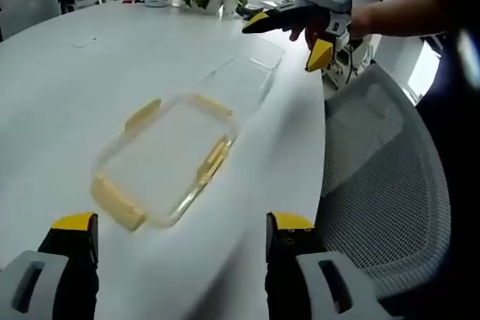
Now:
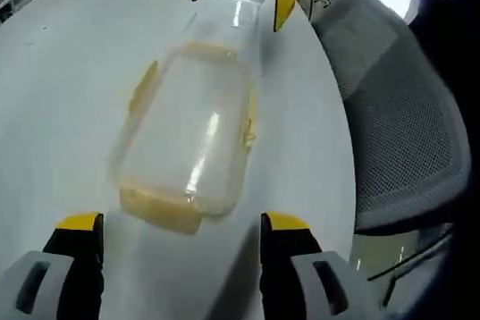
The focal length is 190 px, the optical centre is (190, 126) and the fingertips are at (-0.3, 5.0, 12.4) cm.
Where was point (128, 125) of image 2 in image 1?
[120, 139]
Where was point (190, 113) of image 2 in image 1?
[170, 148]
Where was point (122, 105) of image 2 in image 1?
[121, 122]
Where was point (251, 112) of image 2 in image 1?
[211, 158]
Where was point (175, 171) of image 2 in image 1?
[141, 183]
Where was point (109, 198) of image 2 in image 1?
[84, 180]
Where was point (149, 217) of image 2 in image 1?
[106, 205]
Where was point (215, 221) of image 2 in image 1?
[154, 229]
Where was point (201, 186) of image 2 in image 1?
[153, 199]
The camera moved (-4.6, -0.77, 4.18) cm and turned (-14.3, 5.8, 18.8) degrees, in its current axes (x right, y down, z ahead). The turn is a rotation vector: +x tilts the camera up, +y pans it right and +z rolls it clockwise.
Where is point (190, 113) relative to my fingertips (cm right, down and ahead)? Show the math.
Match in image 1: (170, 148)
Lens distortion: small
Without the rotation = (170, 148) rotated by (14.3, -5.8, -18.8) degrees = (151, 110)
Disparity in x = 151 - 190 = -39 px
Pixels from centre = 151 - 190 = -39 px
Depth = (focal length · move right - pixels from centre · move ahead) / disparity = (190 · (-4.6) - (-39) · 4.18) / (-39) = (-874 - (-163.02)) / (-39) = -710.98 / (-39) = 18.2 cm
Right of the camera = (x - centre x) · depth / focal length = (190 - 190) · 18.2 / 190 = 0.0 cm
Down from the camera = (y - centre y) · depth / focal length = (113 - 126) · 18.2 / 190 = -1.2 cm
From the fingertips = (right, down, depth) - fingertips = (0.0, -1.2, 18.2) - (-0.3, 5.0, 12.4) = (0.3, -6.2, 5.8) cm
Between the fingers? no
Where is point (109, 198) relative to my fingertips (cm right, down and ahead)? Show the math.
Match in image 1: (84, 180)
Lens distortion: too large to triangulate
Depth by eye ≈ 13.8 cm
Right of the camera ≈ -6.7 cm
Down from the camera ≈ 5.9 cm
From the fingertips = (right, down, depth) - fingertips = (-6.7, 5.9, 13.8) - (-0.3, 5.0, 12.4) = (-6.4, 0.9, 1.4) cm
Between the fingers? no
